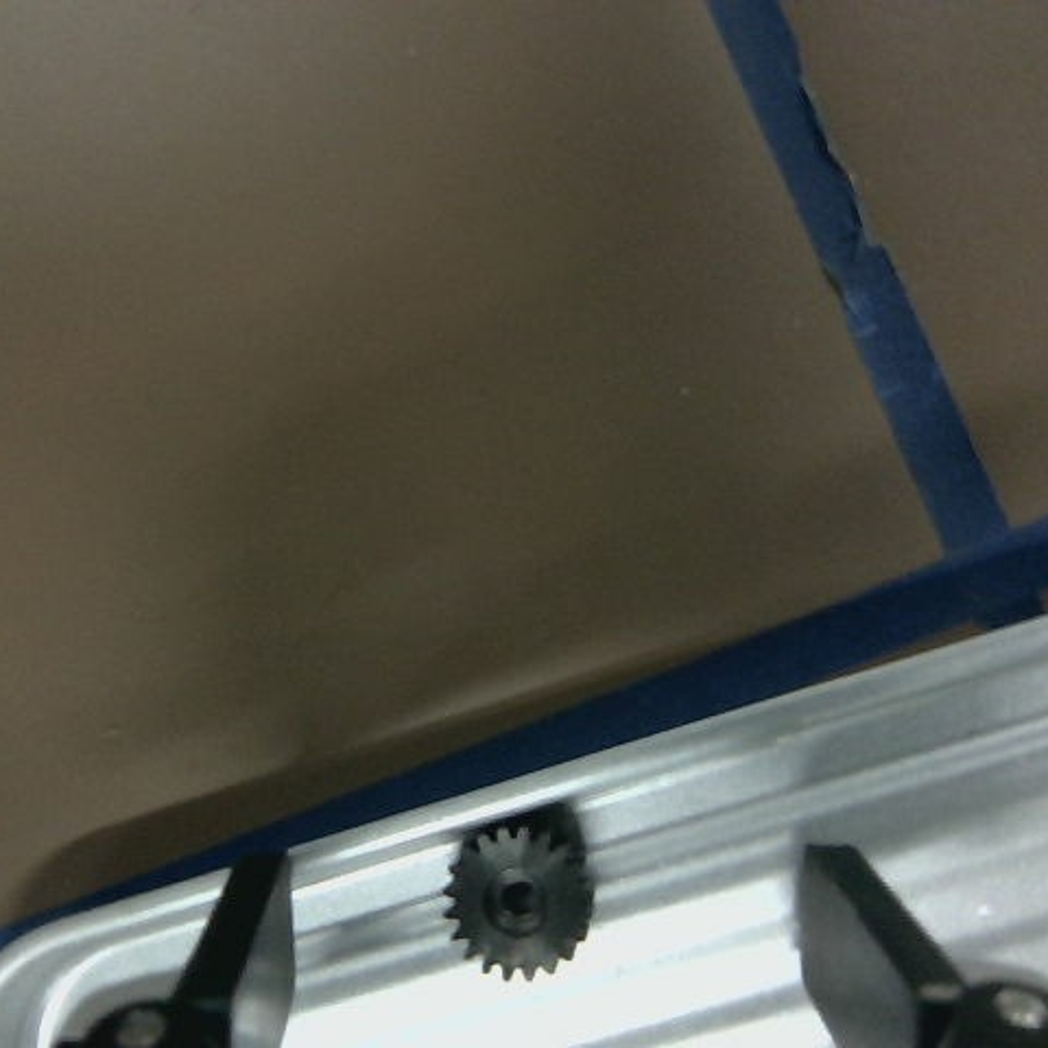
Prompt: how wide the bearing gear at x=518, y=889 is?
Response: 2.1 cm

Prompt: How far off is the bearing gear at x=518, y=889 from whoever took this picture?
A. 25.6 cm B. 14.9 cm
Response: B

